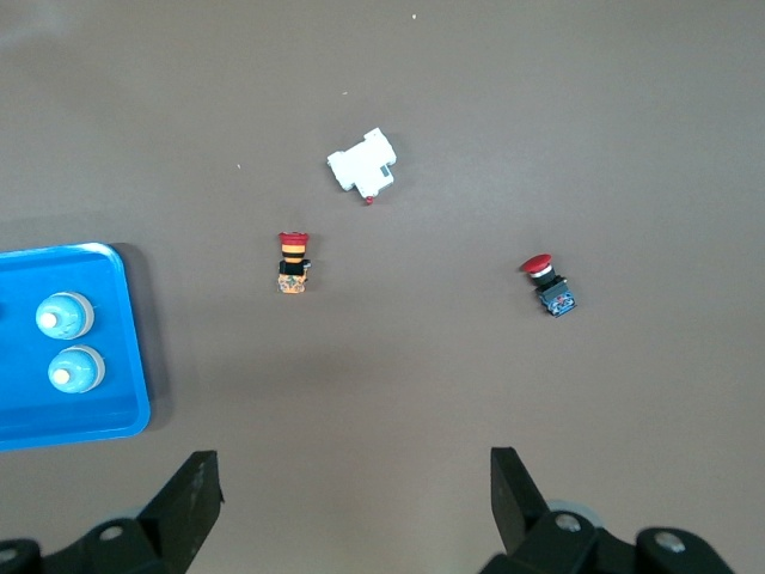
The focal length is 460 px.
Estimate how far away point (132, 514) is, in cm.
66.3
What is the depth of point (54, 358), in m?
0.602
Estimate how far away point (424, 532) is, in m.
0.664
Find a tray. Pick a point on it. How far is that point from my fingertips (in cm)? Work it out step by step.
Where the fingertips would meet: pixel (354, 457), depth ≈ 16.4 cm
Tray: pixel (41, 415), depth ≈ 64.4 cm
Ahead = object depth - fingertip depth = 64.4 - 16.4 = 48.0 cm
Right of the fingertips ≈ -47.3 cm
Down from the fingertips ≈ 11.8 cm
Distance = sqrt(ahead^2 + right^2 + down^2) = sqrt(48.0^2 + (-47.3)^2 + 11.8^2) = 68.4 cm
